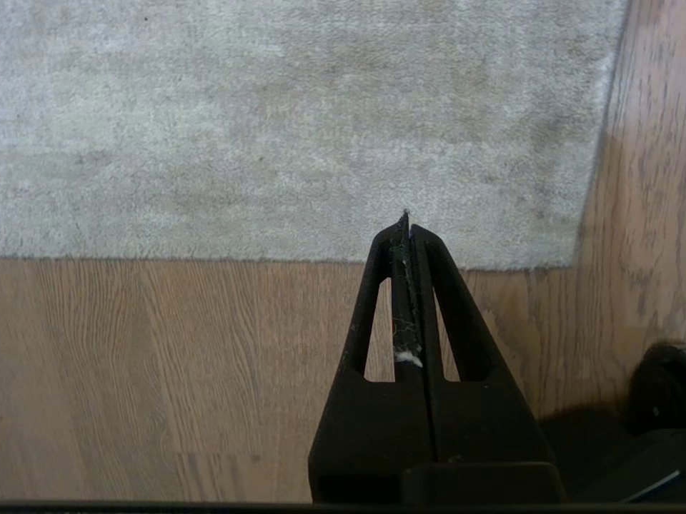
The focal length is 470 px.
**Question:** Depth estimate for pixel [326, 276], please. Measure in inches. Just the number.
**Answer:** 20.8

**Question:** Looking at this photo, would you say pixel [251, 360] is nearer to the camera than pixel [260, 130]? (yes/no)
**Answer:** no

**Question:** In this picture, how far from the camera is pixel [66, 251] (inches)? Just the number.
**Answer:** 21.2

**Question:** Give me the range from the camera to pixel [282, 340]. Measure in inches. Just the number.
**Answer:** 22.1

**Question:** Estimate the camera's range to pixel [249, 333]. Measure in inches. Just the number.
**Answer:** 22.1

**Question:** Is pixel [199, 213] less than 10 inches away from where the picture was taken? (yes/no)
**Answer:** no

